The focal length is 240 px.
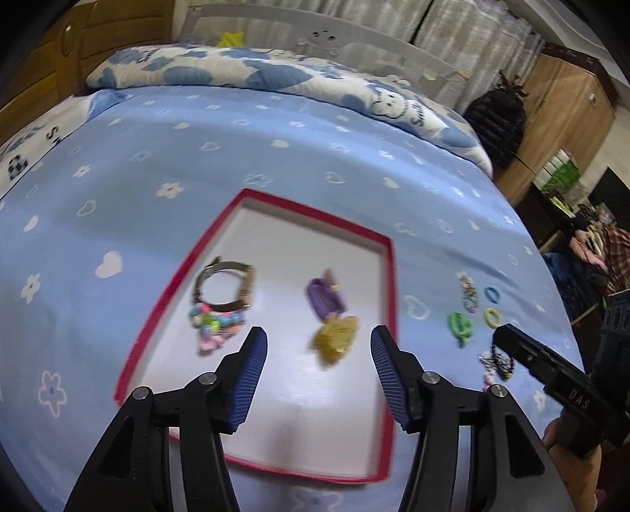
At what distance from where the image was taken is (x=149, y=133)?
38.2 cm

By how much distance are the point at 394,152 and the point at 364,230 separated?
43.7 centimetres

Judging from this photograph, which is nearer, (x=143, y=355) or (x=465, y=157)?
(x=143, y=355)

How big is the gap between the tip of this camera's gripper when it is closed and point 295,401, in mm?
95

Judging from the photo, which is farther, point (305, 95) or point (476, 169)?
point (476, 169)

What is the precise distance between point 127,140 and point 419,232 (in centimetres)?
63.3

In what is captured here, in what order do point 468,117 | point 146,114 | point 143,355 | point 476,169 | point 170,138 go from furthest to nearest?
point 468,117
point 476,169
point 146,114
point 170,138
point 143,355

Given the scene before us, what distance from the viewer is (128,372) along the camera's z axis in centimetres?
13.4

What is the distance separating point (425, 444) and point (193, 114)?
703 millimetres

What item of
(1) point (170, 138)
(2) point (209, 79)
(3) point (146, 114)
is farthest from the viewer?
(2) point (209, 79)

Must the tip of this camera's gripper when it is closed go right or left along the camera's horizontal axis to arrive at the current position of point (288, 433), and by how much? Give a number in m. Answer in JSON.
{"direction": "left", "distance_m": 0.024}

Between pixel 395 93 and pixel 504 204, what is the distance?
0.640m

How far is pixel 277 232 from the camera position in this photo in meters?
0.305

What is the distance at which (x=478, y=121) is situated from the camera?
1.506 metres

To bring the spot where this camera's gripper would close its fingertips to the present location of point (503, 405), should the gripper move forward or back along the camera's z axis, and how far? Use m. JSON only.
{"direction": "back", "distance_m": 0.075}

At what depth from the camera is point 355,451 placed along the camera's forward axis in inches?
6.55

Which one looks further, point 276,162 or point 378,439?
point 276,162

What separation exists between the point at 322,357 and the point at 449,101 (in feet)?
5.700

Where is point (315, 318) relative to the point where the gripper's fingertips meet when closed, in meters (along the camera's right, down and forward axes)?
(-0.003, 0.014, 0.114)

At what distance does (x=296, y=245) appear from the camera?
0.985 feet

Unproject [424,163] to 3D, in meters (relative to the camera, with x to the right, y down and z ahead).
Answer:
(0.327, -0.329, 0.655)

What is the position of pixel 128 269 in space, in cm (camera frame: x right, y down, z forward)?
(-20.9, -0.1, 21.0)

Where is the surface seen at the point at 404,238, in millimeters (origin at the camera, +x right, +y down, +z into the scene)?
(138, -50, 376)

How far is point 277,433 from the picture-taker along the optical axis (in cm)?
16.4

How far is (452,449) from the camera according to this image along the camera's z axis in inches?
1.77

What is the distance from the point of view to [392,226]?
1.270ft

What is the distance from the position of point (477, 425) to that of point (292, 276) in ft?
0.759
